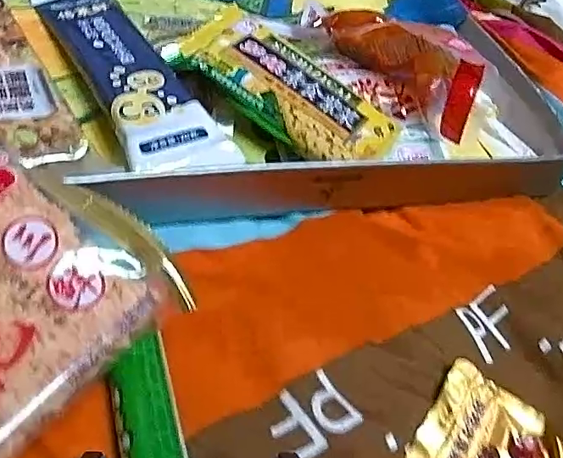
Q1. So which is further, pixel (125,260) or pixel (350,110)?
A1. pixel (350,110)

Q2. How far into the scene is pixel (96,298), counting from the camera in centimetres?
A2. 16.5

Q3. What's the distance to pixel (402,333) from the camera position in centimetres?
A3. 22.8

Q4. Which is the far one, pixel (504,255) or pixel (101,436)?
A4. pixel (504,255)

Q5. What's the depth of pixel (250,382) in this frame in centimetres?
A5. 19.5

